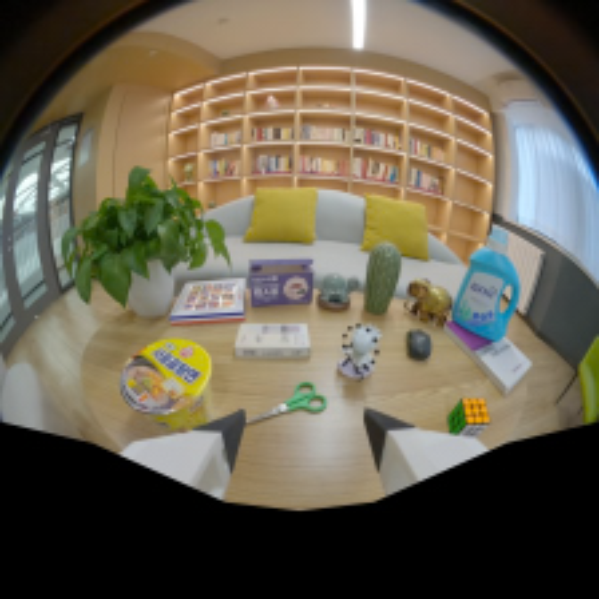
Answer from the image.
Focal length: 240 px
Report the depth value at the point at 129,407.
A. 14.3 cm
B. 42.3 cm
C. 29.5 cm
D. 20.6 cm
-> C
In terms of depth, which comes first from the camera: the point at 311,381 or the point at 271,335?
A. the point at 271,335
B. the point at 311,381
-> B
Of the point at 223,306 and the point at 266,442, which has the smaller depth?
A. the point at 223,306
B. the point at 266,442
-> B
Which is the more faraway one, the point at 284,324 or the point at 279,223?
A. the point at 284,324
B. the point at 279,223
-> B
